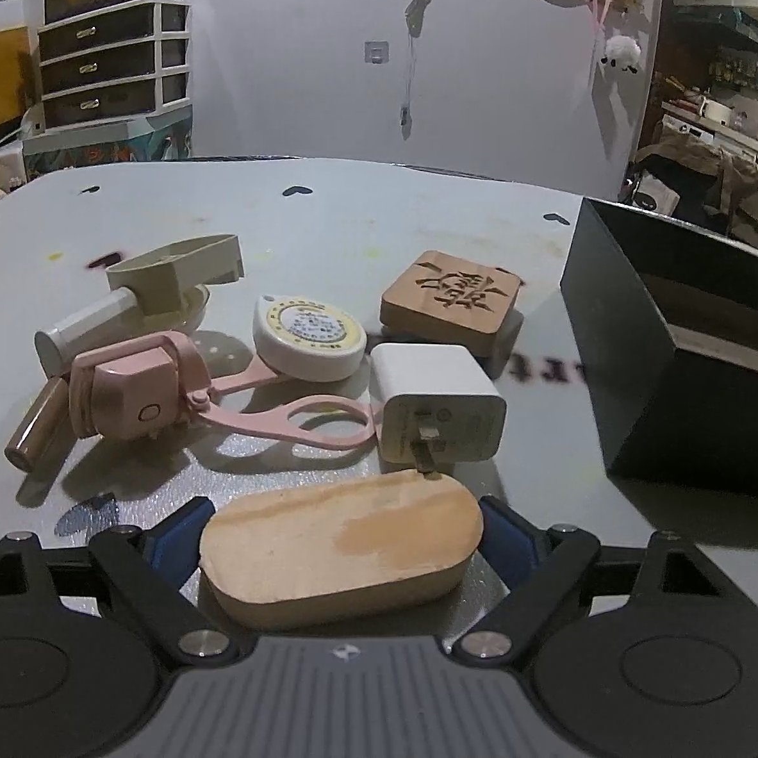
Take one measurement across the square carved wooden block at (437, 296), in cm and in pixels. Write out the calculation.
Physical size ≈ 6.1 cm
Endpoints: (394, 283), (505, 317)
Apparent size = √((505 − 394)² + (317 − 283)²) = 116 px
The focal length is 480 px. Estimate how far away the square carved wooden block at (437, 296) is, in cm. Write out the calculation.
Depth = focal length × physical size / apparent size = 480 × 6.1 / 116 = 25.2 cm
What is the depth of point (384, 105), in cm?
96.3
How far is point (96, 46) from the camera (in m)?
0.719
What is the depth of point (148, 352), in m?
0.167
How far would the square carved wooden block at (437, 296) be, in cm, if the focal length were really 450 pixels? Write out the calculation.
Depth = focal length × physical size / apparent size = 450 × 6.1 / 116 = 23.7 cm
